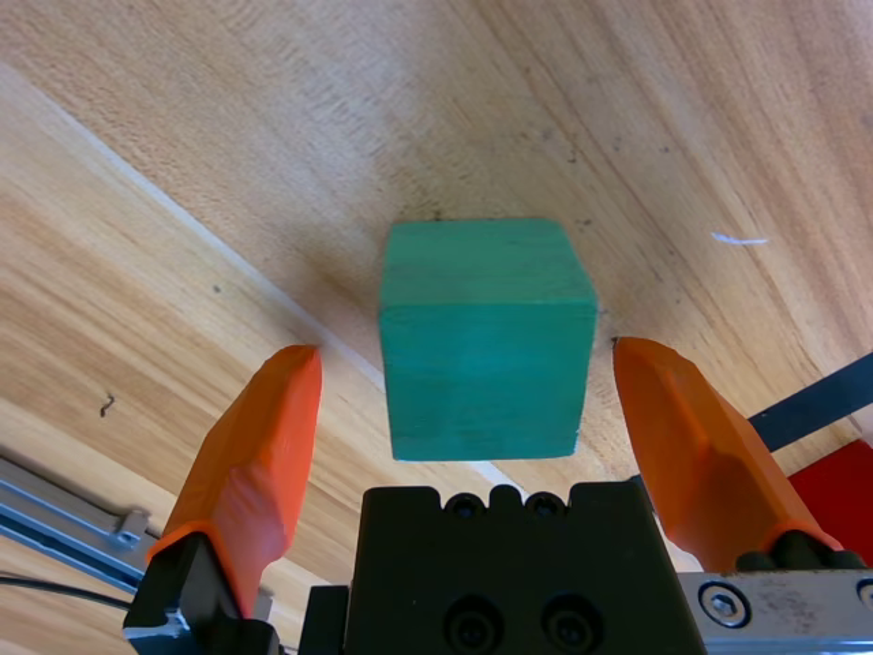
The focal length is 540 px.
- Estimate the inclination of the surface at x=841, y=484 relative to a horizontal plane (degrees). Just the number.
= 89
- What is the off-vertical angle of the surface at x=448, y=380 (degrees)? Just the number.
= 90
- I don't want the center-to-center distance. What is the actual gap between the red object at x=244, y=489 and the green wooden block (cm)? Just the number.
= 2.0
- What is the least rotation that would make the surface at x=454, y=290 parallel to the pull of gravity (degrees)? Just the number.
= 0
